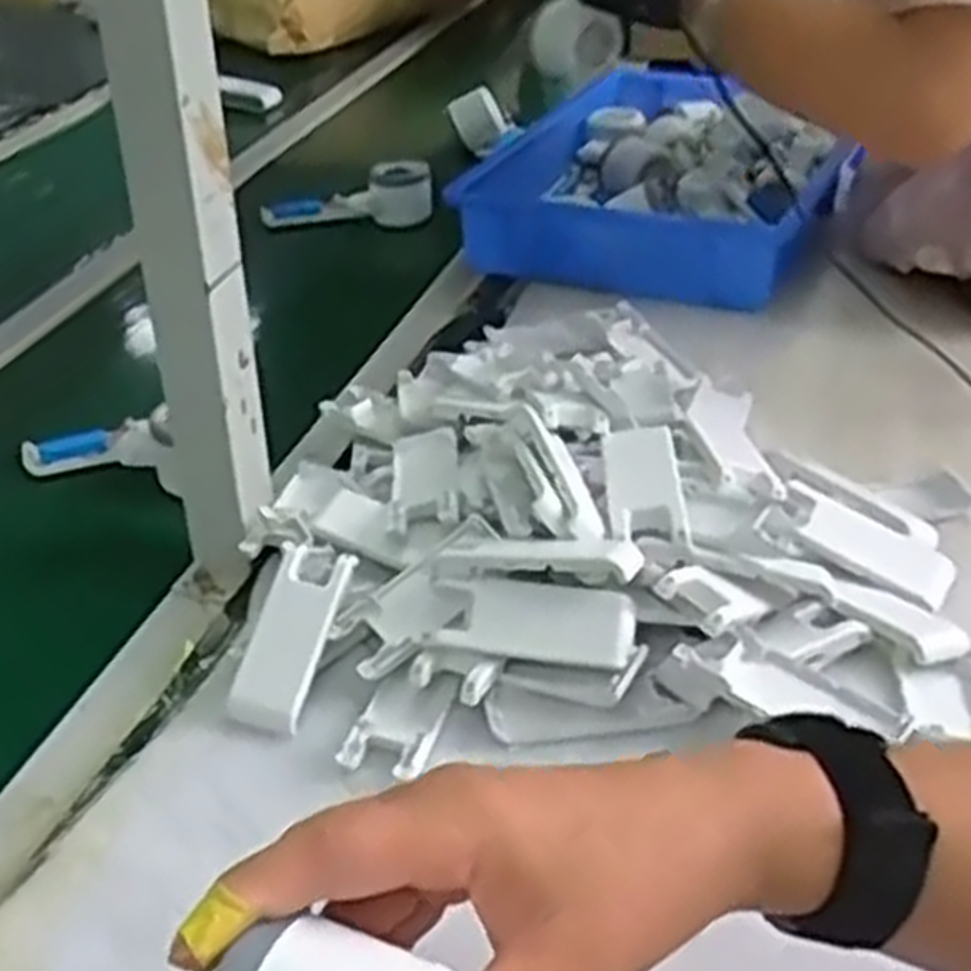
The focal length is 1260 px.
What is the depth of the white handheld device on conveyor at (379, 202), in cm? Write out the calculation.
Edges: (261, 207), (433, 205)
Actual span ≈ 17.0 cm
Span in pixels = √((433 - 261)² + (207 - 205)²) = 172 px
Distance = focal length · actual span / span in pixels = 1260 · 17.0 / 172 = 124.5 cm
